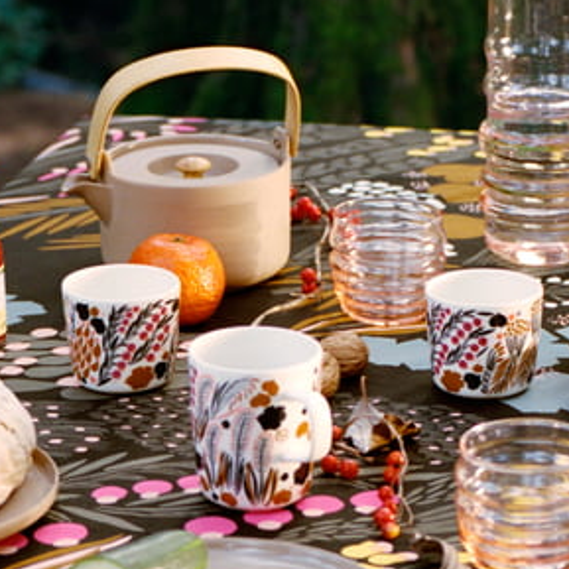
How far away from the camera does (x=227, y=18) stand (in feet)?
17.7

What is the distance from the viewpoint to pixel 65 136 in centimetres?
323

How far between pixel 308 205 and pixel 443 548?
3.81 ft

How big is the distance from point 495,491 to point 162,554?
0.29 metres

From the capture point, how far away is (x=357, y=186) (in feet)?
9.72

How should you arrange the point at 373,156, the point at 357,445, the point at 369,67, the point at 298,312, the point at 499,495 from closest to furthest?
the point at 499,495
the point at 357,445
the point at 298,312
the point at 373,156
the point at 369,67

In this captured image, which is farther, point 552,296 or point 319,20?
point 319,20

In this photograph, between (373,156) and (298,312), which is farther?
(373,156)

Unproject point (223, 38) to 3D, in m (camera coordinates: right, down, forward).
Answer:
(-0.17, -0.68, 5.58)

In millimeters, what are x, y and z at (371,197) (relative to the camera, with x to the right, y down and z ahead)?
(125, -125, 2874)

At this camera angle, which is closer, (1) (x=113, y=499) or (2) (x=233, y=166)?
(1) (x=113, y=499)

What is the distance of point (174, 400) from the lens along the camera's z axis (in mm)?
2159

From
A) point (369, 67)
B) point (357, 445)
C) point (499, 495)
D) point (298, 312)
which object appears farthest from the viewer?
point (369, 67)

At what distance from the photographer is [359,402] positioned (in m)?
2.08

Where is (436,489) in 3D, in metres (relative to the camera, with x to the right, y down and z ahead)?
(0.15, 0.20, 1.91)

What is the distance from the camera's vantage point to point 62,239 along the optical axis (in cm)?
274

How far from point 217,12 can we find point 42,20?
1.38m

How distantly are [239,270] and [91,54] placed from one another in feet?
19.6

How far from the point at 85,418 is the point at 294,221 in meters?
0.77

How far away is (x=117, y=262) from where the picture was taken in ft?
8.08

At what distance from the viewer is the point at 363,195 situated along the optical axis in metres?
2.89

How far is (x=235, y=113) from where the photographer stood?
5459 mm

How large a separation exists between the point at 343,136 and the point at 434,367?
3.90 ft
